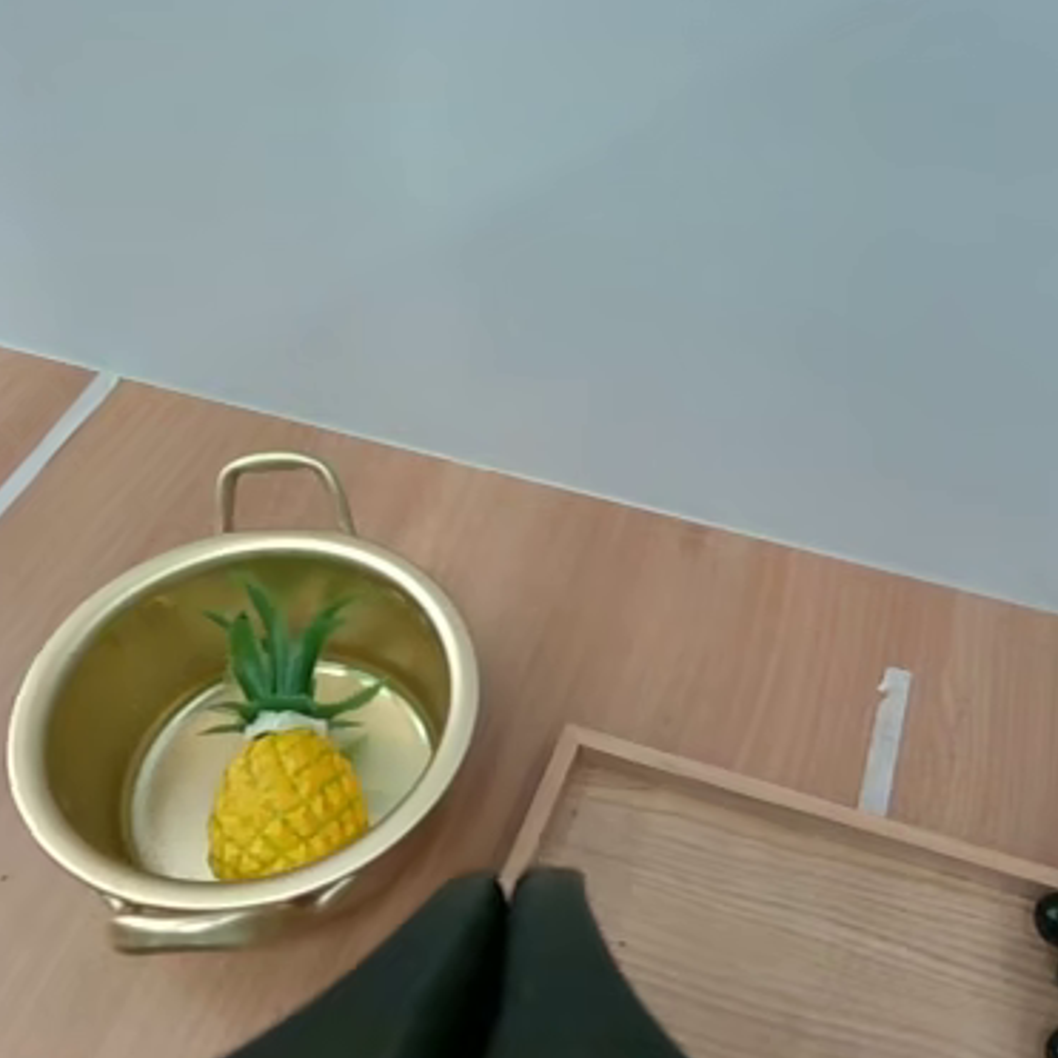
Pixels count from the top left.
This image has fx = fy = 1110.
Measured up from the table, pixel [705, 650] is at 0.0 inches.
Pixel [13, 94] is 6.4 inches above the table.
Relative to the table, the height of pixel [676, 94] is 8.5 inches.
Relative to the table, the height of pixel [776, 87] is 8.9 inches.
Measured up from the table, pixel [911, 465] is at 2.7 inches.
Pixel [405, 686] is 0.7 inches above the table.
